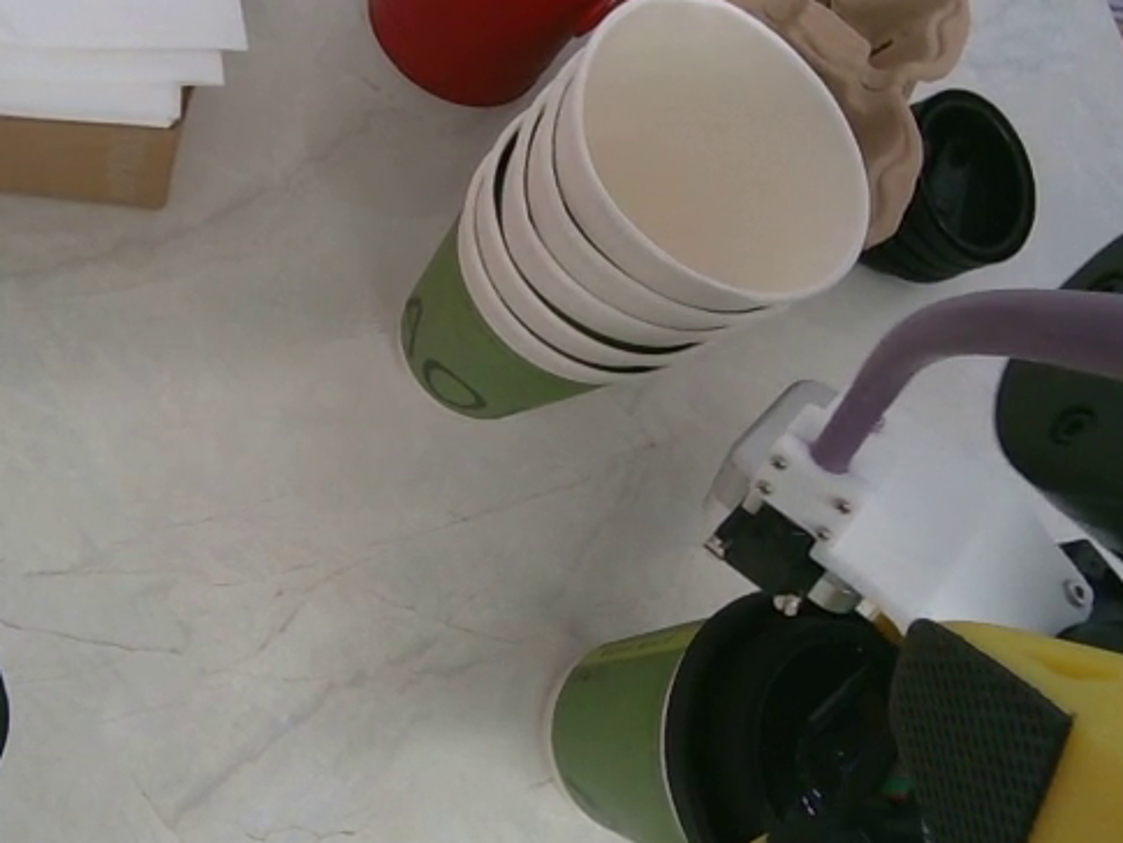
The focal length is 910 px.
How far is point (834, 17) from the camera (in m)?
0.37
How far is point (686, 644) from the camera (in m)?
0.26
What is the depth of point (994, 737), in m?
0.08
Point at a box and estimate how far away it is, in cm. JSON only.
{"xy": [86, 163], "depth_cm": 31.3}
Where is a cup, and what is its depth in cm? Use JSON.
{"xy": [702, 151], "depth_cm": 26.7}
